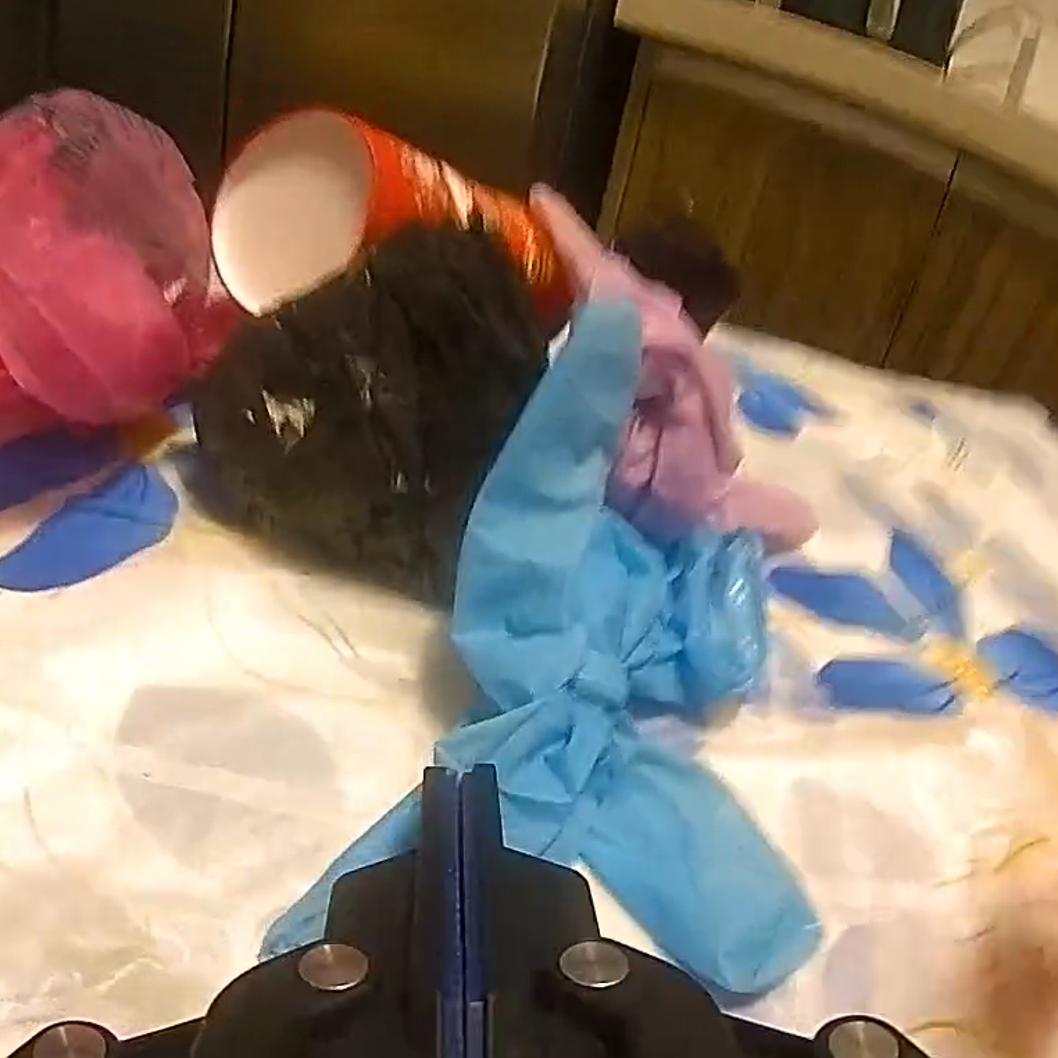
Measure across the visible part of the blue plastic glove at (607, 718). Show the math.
Physical span ≈ 9.8 cm
Edges: (553, 359), (638, 921)
Span in pixels = √((638 - 553)² + (921 - 359)²) = 568 px
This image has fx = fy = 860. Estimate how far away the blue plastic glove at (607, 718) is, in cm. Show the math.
Distance = focal length · physical span / span in pixels = 860 · 9.8 / 568 = 14.8 cm
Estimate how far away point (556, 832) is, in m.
0.134
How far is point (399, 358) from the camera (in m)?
0.154
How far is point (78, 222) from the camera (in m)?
0.157
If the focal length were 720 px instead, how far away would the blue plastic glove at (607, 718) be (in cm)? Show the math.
Distance = focal length · physical span / span in pixels = 720 · 9.8 / 568 = 12.4 cm
